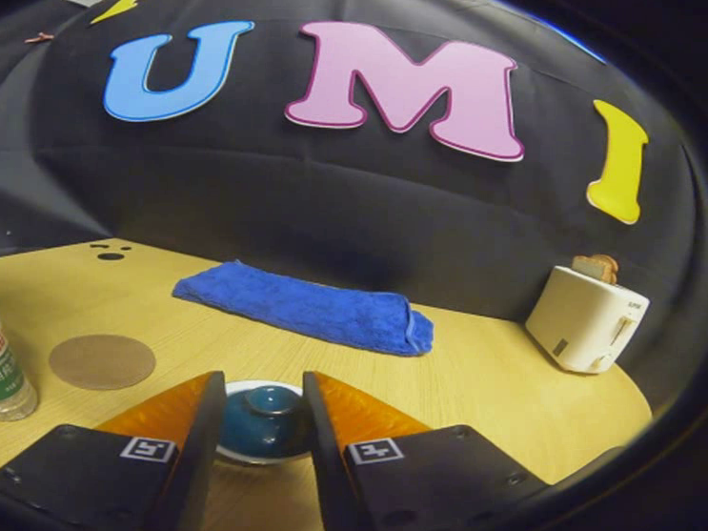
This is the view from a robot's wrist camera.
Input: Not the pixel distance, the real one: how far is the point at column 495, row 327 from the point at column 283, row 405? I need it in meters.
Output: 0.479
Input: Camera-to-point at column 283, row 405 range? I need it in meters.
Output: 0.115
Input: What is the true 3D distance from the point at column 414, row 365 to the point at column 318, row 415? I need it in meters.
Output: 0.230
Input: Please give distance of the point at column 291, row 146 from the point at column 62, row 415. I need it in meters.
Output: 0.460
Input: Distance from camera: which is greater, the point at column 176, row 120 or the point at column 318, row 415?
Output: point at column 176, row 120
